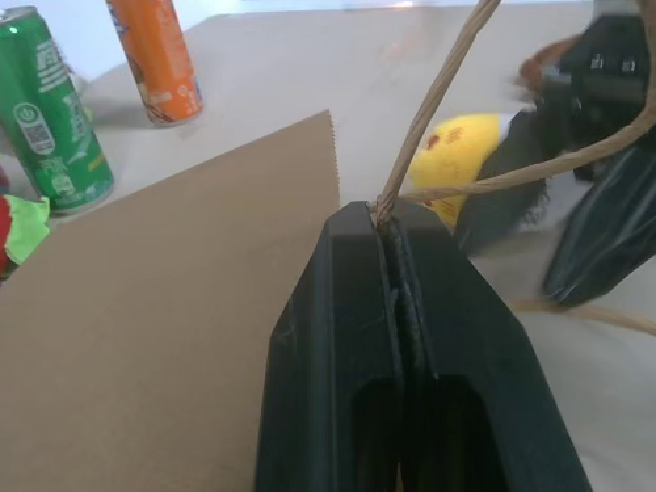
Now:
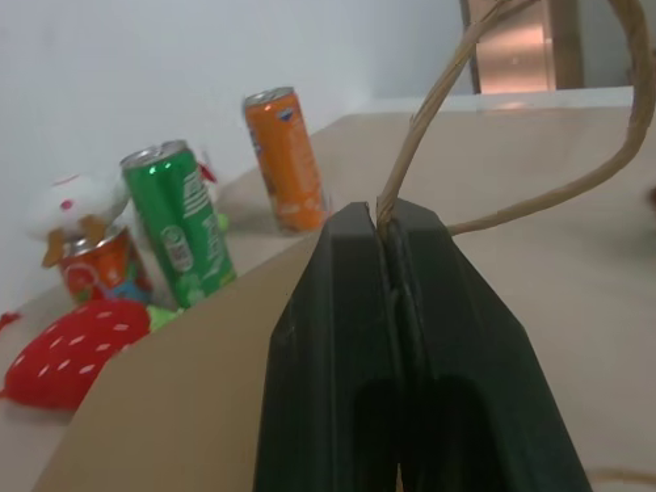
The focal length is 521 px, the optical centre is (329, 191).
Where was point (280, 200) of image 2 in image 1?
[149, 87]
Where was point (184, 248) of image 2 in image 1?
[43, 128]
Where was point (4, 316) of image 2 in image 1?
out of view
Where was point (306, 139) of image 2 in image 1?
[175, 20]
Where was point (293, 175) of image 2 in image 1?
[162, 58]
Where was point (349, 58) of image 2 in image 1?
out of view
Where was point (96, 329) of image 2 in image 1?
out of view
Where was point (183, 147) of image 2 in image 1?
[32, 13]
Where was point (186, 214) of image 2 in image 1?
[42, 88]
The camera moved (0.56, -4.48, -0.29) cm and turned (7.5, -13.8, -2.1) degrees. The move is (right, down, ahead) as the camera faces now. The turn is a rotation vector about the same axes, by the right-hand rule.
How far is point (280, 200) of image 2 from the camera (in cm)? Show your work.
In image 1: (149, 87)
Lens distortion: small
Corrected for the turn = (149, 87) rotated by (-7.5, 13.8, 2.1) degrees = (285, 156)
Parallax in y = 156 - 200 = -44 px
Pixels from centre = 156 - 191 = -35 px
Depth = (focal length * move down - pixels from centre * move ahead) / parallax = (521 * (-4.48) - (-35) * (-0.29)) / (-44) = (-2334.08 - 10.15) / (-44) = -2344.23 / (-44) = 53.3 cm
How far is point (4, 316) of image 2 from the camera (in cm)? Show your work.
In image 1: out of view, so can't triangulate
Depth by eye ≈ 50.8 cm
